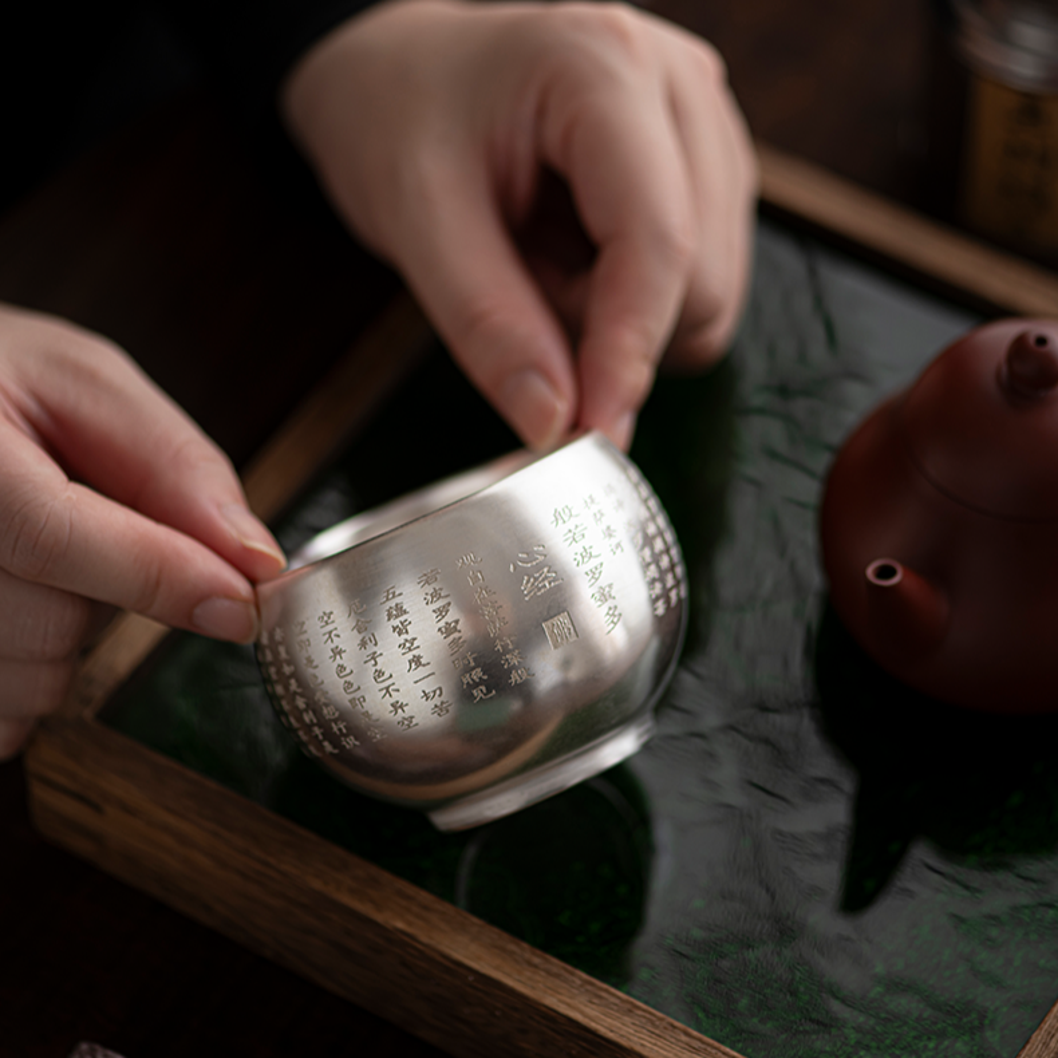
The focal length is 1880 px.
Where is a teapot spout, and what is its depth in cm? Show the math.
Location: (904, 610)
Edge pixels: (879, 559), (927, 654)
Span in the image = √((927 − 879)² + (654 − 559)²) = 106 px
True span ≈ 1.7 cm
Depth = focal length × true span / span in the image = 1880 × 1.7 / 106 = 30.2 cm
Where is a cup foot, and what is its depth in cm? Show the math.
Location: (543, 780)
Edge pixels: (435, 825), (652, 731)
Span in the image = √((652 − 435)² + (825 − 731)²) = 236 px
True span ≈ 3.8 cm
Depth = focal length × true span / span in the image = 1880 × 3.8 / 236 = 30.3 cm
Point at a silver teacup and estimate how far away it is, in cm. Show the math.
Location: (482, 634)
Edge pixels: (285, 722), (679, 549)
Span in the image = √((679 − 285)² + (722 − 549)²) = 430 px
True span ≈ 6.5 cm
Depth = focal length × true span / span in the image = 1880 × 6.5 / 430 = 28.4 cm
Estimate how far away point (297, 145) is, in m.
0.402
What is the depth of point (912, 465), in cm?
29.8
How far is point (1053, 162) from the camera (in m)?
0.390
